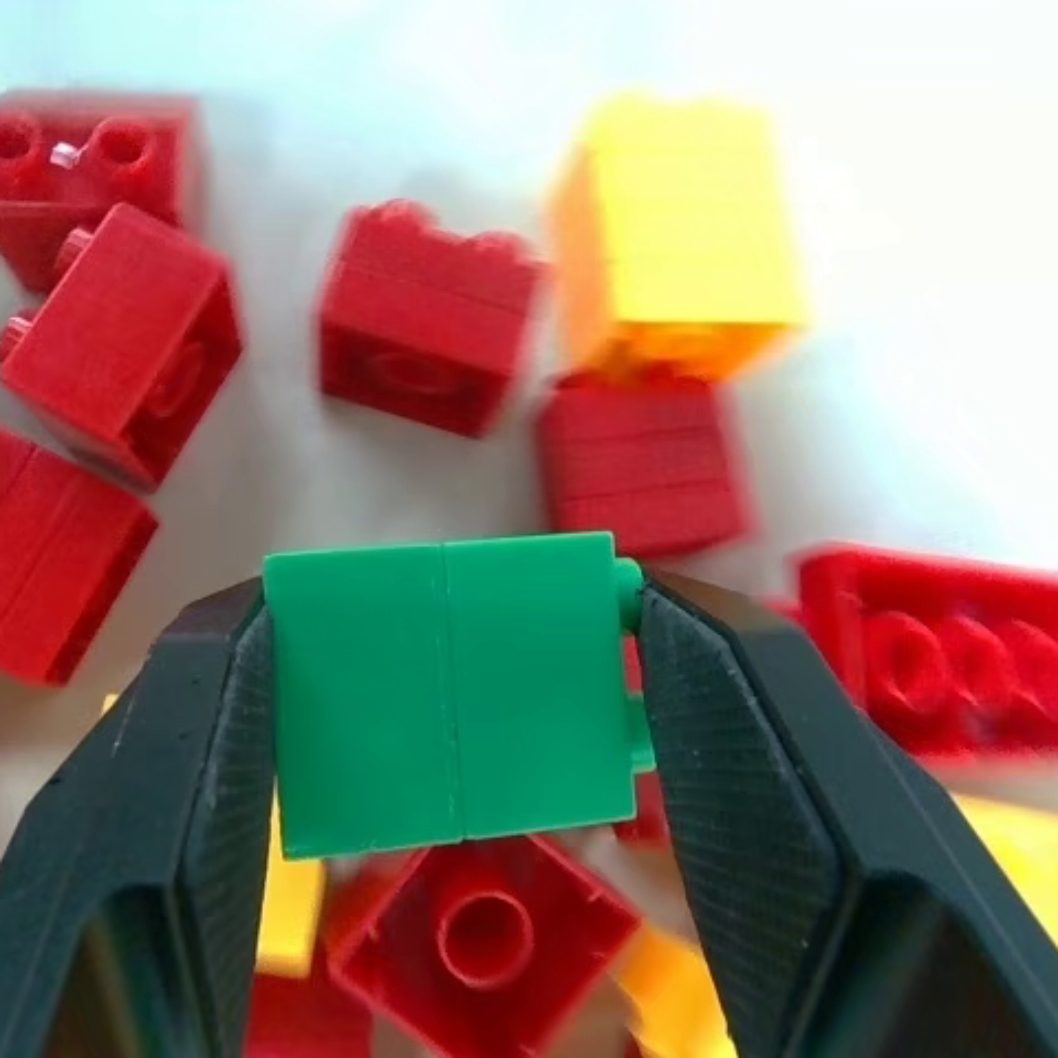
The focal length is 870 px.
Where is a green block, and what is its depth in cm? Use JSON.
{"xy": [450, 691], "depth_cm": 9.3}
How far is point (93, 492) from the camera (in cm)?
12.9
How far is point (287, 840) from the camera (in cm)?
9.3
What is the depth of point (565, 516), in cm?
13.9
